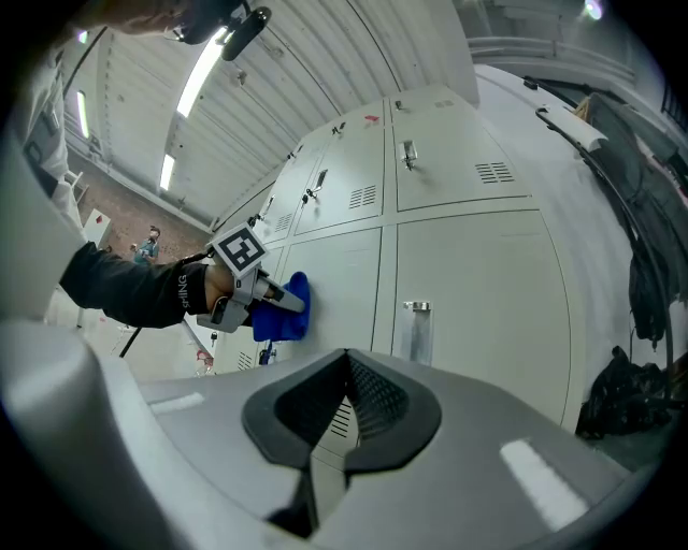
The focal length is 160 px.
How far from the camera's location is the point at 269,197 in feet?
2.215

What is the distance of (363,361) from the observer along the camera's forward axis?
8.7 cm

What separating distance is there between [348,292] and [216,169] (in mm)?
3390

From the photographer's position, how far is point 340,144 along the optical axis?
1.784 feet

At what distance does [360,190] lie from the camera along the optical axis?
0.371 m

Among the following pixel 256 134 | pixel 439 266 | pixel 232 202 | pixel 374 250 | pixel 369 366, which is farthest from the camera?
pixel 232 202

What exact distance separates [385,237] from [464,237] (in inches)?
5.28

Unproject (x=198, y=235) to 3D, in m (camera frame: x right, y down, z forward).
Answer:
(-3.860, -0.982, 3.348)

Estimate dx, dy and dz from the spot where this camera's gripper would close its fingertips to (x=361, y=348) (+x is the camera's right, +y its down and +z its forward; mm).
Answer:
(32, 64, 130)

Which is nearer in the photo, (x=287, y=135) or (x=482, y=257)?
(x=482, y=257)

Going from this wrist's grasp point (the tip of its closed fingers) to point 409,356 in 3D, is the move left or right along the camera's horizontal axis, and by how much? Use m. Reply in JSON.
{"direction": "right", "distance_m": 0.094}

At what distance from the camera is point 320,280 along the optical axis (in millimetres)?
327

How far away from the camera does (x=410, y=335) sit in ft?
0.689

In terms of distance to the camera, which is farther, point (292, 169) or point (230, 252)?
point (292, 169)

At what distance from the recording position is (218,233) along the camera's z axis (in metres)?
3.434

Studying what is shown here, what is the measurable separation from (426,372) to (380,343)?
16.3cm

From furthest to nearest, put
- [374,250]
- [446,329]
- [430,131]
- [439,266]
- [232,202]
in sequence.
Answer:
[232,202]
[430,131]
[374,250]
[439,266]
[446,329]

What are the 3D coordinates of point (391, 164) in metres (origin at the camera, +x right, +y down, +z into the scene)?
(0.116, -0.271, 0.355)

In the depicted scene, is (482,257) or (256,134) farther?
(256,134)

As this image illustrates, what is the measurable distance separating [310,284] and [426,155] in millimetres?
406

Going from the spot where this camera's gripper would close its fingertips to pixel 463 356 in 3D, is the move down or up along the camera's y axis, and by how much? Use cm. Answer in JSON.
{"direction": "down", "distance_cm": 5.3}

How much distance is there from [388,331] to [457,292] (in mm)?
113

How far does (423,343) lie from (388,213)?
0.788 ft

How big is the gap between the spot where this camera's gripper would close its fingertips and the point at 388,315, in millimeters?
149

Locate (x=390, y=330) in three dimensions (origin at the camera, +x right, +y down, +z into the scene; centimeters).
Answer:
(6.6, 8.4, 22.6)

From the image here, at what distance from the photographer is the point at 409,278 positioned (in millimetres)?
241

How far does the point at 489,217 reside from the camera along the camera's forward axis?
0.204m
